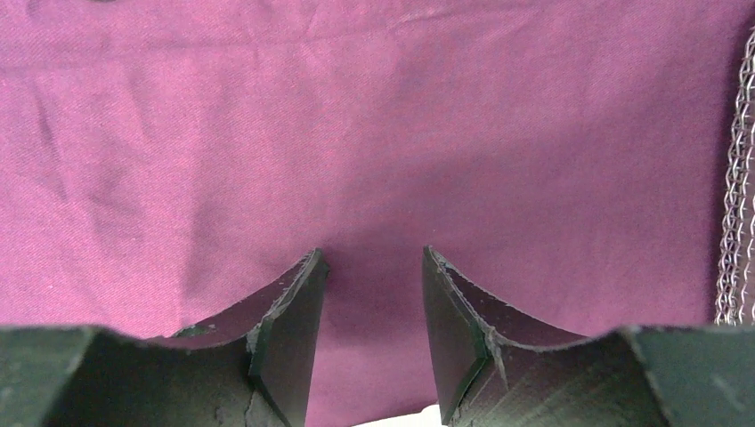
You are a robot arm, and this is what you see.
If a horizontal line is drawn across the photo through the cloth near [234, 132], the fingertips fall below it.
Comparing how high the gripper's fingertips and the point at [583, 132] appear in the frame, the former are lower.
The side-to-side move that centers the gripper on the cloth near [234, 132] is 5 cm to the left.
